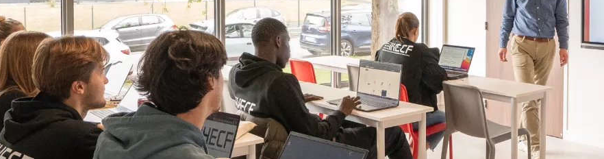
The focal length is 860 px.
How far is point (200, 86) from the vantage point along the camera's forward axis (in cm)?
179

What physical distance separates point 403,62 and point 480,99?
20.8 inches

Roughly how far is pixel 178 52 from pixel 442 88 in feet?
10.6

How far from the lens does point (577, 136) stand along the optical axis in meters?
6.27

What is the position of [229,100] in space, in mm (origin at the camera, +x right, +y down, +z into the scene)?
(-410, 121, 5019)

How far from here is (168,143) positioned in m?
1.72

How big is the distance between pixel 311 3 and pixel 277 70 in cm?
310

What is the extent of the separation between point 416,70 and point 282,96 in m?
1.30

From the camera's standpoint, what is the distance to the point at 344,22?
23.3 ft

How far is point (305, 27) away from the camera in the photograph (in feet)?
22.6

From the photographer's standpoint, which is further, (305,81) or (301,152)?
(305,81)

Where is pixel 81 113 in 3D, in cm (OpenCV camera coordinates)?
(-61, 9, 246)

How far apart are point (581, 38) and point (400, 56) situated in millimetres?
1798

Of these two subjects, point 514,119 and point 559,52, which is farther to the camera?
point 559,52

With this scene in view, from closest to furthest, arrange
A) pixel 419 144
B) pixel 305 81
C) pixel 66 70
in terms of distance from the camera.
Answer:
pixel 66 70 → pixel 419 144 → pixel 305 81

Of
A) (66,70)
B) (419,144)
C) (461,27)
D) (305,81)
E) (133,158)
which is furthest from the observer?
(461,27)

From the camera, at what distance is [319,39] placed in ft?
22.9

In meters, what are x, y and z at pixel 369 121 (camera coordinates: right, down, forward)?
(0.32, 0.20, 4.04)

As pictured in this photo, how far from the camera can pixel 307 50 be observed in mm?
6915

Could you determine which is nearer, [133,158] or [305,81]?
[133,158]

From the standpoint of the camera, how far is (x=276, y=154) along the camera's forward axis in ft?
12.1

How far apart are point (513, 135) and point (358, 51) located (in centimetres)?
279

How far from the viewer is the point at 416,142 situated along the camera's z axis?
473 cm
